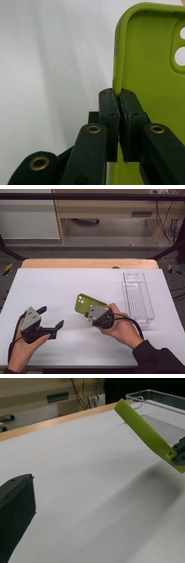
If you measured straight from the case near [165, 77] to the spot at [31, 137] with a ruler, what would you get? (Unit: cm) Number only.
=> 12.6
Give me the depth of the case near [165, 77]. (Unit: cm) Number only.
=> 9.4
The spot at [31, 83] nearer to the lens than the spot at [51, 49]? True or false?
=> true
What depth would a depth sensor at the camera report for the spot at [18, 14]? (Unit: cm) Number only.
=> 21.2
